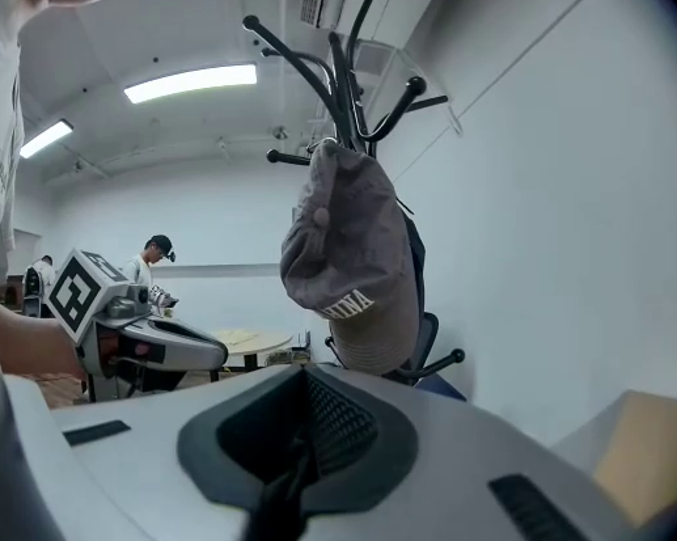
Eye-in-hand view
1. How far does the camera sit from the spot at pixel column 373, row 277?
17.8 centimeters.
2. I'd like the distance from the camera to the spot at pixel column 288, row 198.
267.7 centimeters.
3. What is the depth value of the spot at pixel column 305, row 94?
181.8 centimeters.
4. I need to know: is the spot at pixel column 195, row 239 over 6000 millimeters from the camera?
No.
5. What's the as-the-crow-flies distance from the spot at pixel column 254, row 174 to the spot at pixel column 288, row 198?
63.7 centimeters.
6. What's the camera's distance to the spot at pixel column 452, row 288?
126.5 centimeters.
